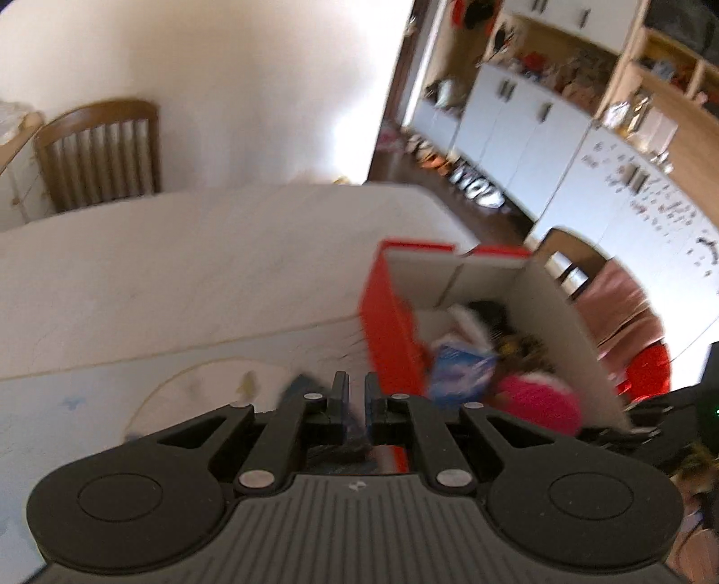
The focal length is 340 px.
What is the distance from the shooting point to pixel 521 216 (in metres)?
2.05

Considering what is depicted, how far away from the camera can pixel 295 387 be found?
311mm

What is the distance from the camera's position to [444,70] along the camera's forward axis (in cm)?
235.9

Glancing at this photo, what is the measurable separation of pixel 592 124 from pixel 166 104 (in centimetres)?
199.5

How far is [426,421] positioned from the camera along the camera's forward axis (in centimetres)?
8.2

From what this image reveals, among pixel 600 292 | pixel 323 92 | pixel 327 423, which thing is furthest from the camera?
pixel 323 92

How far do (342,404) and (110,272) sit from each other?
397 millimetres

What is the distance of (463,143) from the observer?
89.52 inches

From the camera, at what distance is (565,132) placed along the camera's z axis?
4.931ft

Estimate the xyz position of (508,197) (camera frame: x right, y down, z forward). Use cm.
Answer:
(103.6, -69.0, 206.6)

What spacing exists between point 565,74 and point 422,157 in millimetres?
1308

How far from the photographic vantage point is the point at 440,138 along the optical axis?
249.7cm

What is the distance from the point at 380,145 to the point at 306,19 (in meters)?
1.80

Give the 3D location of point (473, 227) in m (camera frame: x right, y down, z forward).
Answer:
(0.734, -0.449, 2.003)

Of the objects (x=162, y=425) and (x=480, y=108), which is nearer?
(x=162, y=425)

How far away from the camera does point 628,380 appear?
53.1 centimetres

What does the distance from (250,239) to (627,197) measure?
1.81 meters

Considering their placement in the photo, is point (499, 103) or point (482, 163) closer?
point (499, 103)

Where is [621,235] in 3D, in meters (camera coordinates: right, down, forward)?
(1.401, -0.337, 1.348)

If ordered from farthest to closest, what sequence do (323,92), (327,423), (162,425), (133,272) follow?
(323,92) → (133,272) → (162,425) → (327,423)

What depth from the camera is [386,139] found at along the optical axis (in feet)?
8.50

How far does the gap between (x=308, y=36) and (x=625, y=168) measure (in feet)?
5.27

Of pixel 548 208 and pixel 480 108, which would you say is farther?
pixel 480 108
